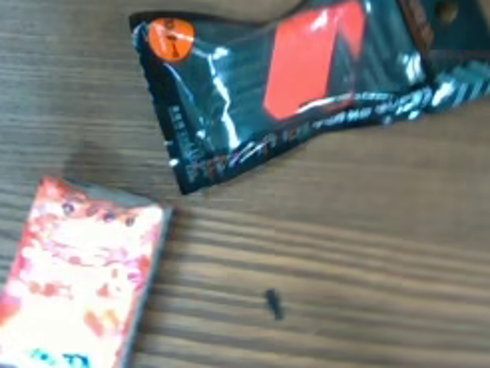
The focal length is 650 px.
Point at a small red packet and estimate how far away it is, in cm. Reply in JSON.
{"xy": [72, 297], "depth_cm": 23.8}
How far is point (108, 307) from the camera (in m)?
0.239
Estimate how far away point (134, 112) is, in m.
0.280
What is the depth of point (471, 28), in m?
0.277
